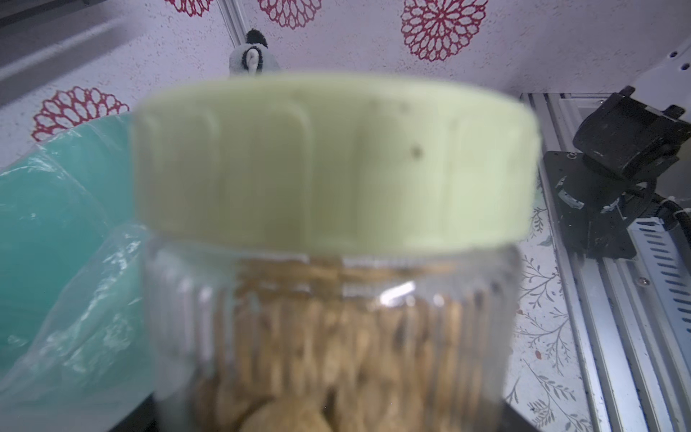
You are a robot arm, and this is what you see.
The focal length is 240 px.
Operator: Checking: how far is the point at column 140, row 73 from my camera right now? Report lengths in inches.
Robot: 19.6
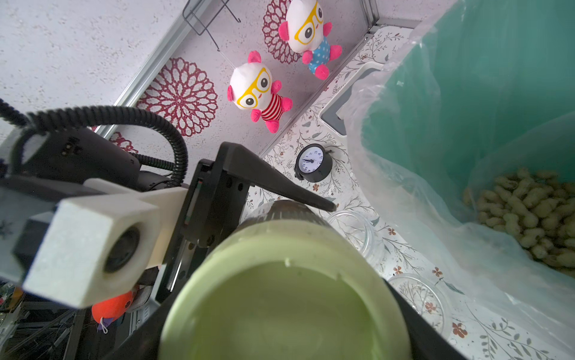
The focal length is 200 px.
Operator: Checking: how far is the point at column 505, row 239 from my camera right now? Report lengths in inches.
Robot: 4.3
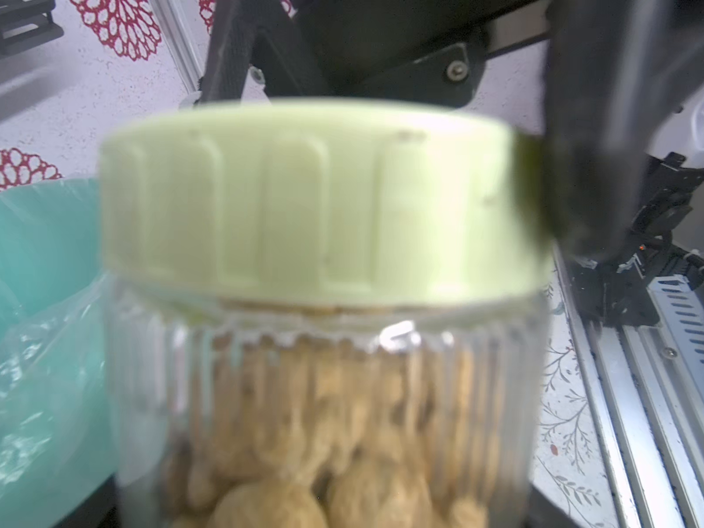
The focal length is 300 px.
Operator: Checking: how far is the point at column 96, row 119 from my camera right now? Report lengths in inches.
Robot: 19.4
